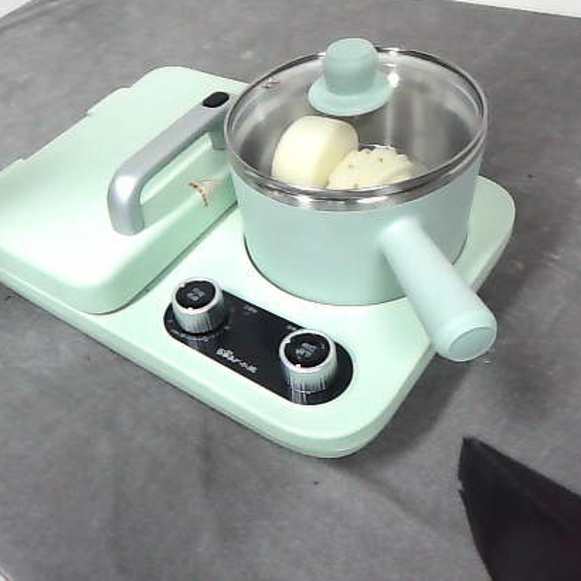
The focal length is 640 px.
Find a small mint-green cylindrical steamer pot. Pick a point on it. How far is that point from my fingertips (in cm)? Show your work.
Where the fingertips would meet: pixel (228, 461), depth ≈ 12.3 cm
Small mint-green cylindrical steamer pot: pixel (384, 243), depth ≈ 35.6 cm
Ahead = object depth − fingertip depth = 35.6 − 12.3 = 23.3 cm
Right of the fingertips ≈ 8.9 cm
Down from the fingertips ≈ -6.6 cm
Distance = √(ahead² + right² + down²) = √(23.3² + 8.9² + (-6.6)²) = 25.8 cm
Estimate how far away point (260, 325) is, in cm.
40.7
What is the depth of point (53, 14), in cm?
93.2
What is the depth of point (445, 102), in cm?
40.1
